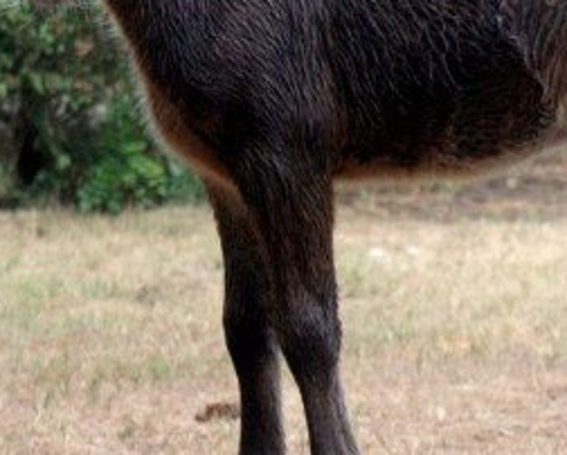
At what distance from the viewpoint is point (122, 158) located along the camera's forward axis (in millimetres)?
13500

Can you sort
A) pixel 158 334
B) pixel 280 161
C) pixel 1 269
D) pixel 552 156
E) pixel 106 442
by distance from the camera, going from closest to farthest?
pixel 280 161 < pixel 106 442 < pixel 158 334 < pixel 1 269 < pixel 552 156

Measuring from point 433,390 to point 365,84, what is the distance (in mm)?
2992

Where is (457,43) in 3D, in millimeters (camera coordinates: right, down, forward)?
(468, -492, 5157)

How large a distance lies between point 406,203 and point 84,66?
2712mm

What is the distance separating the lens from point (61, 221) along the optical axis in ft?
41.8

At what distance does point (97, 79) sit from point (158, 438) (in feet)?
20.0

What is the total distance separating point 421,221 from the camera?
13.3 m

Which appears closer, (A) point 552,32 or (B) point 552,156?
(A) point 552,32

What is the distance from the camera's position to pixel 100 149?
44.3 ft

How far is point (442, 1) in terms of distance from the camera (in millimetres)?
5171

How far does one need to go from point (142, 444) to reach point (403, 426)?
988 mm

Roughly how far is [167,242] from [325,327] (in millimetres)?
6956

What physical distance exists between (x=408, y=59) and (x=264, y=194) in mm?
562

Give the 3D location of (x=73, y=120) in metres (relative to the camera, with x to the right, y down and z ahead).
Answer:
(-1.46, -0.74, 13.42)

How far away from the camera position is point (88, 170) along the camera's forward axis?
44.1 ft

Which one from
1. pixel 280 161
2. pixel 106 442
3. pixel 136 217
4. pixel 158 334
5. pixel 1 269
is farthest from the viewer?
pixel 136 217

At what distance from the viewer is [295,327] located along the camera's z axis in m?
5.01

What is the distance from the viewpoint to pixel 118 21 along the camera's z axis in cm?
523

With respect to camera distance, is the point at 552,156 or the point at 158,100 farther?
the point at 552,156

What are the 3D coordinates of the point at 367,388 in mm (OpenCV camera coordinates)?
(346, 658, 7953)

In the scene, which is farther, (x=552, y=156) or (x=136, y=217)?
(x=552, y=156)

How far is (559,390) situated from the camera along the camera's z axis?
7896mm
